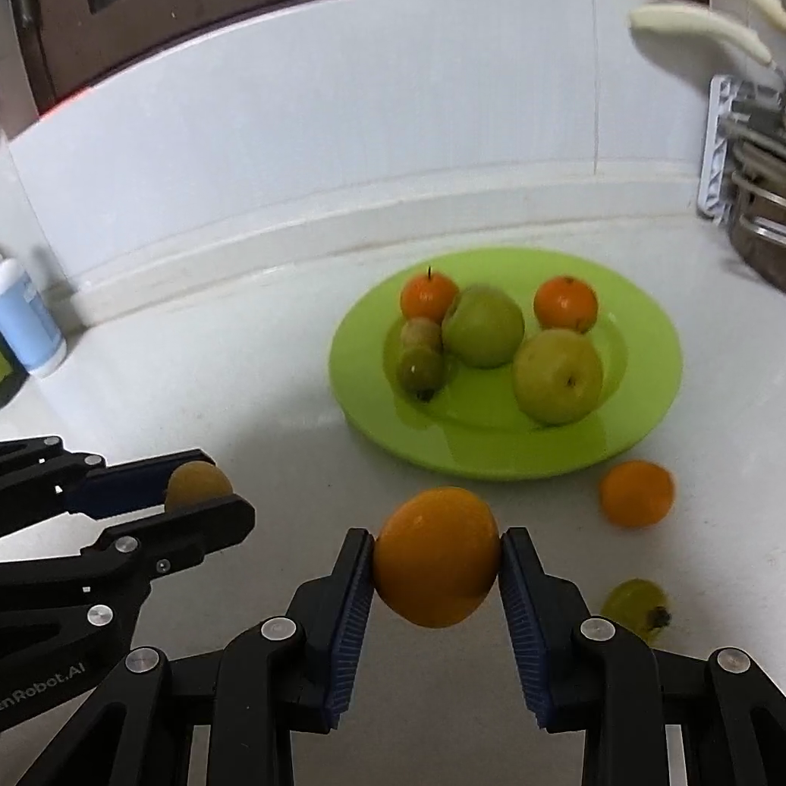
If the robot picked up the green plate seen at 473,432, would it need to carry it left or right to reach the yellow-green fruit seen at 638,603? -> right
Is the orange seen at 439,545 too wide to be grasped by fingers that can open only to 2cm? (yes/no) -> yes
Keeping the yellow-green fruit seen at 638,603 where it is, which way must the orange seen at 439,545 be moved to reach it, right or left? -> right
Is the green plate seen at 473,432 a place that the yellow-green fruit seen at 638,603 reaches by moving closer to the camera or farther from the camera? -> farther
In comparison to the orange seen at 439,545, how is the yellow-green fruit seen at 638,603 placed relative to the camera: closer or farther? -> farther
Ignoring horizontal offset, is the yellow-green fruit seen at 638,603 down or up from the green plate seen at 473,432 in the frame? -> down
